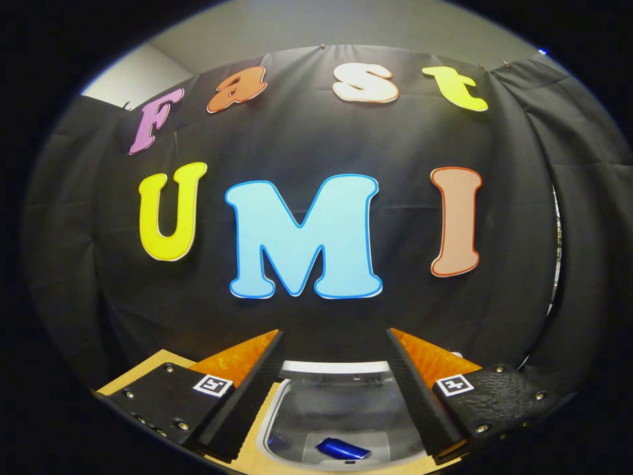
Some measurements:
Prompt: Depth reading at the spot at pixel (279, 191), in millimetres? Format: JSON
Response: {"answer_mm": 450}

Prompt: Who's closer to the camera, the spot at pixel (281, 358) or the spot at pixel (310, 177)? Format: JSON
Response: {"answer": "spot at pixel (281, 358)"}

Prompt: The spot at pixel (165, 291) is how far from the camera, in millimetres? Format: JSON
Response: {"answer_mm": 517}

Prompt: What's the z-distance of the spot at pixel (361, 228) from the camera, in millimetres? Format: JSON
Response: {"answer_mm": 423}

Prompt: So how far away from us is the spot at pixel (453, 280) in this picture, in millimetres? Format: JSON
Response: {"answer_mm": 426}

Prompt: From this vantage point, how far off is the spot at pixel (301, 313), in millimetres? Format: JSON
Response: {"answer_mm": 460}

